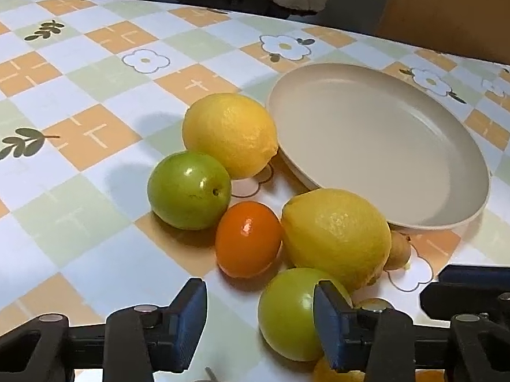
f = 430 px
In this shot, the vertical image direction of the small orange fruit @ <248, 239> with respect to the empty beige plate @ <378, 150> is down.
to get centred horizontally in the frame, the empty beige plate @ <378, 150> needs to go left.
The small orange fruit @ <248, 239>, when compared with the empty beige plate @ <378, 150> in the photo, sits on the left.
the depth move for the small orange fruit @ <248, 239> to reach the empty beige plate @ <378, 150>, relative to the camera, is farther
